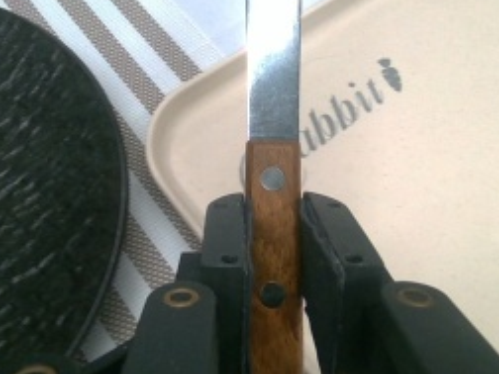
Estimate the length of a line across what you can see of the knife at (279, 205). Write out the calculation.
Actual span ≈ 1.1 cm
Edges: (248, 205), (298, 205)
Span in the image = 298 - 248 = 50 px
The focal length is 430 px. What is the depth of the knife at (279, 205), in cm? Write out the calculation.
Distance = focal length · actual span / span in the image = 430 · 1.1 / 50 = 9.5 cm
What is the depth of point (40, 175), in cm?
17.3
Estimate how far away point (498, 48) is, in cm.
22.2
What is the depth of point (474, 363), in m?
0.055
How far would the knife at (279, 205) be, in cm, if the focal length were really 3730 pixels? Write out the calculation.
Distance = focal length · actual span / span in the image = 3730 · 1.1 / 50 = 82.1 cm
